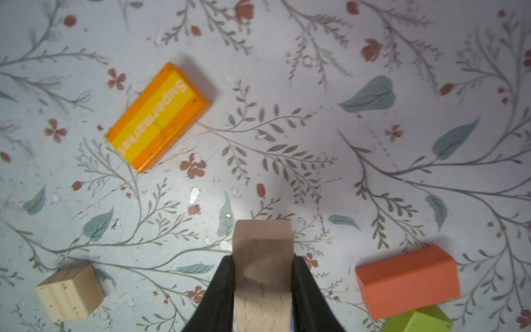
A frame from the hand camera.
Suppose a tracker confused the two and placed the green block located at <428, 318> at the yellow block located at <170, 105>'s location. In the image, is its error toward the right or left? Answer: left
When the yellow block located at <170, 105> is pulled away from the green block located at <428, 318>, which side of the yellow block located at <170, 105> goes last, left or right? Answer: right
If a waterline drawn on the image rose steadily from its bottom edge, which of the green block located at <428, 318> or the yellow block located at <170, 105> would it reach first? Answer: the green block
If the red-orange block located at <406, 282> and the plain natural wood block located at <70, 293> swapped places, which way would the plain natural wood block located at <70, 293> have to move across the image, right or left? Answer: right
Would light from a torch held at the plain natural wood block located at <70, 293> have to travel left or right across the picture to reach the red-orange block located at <406, 282>? Answer: right
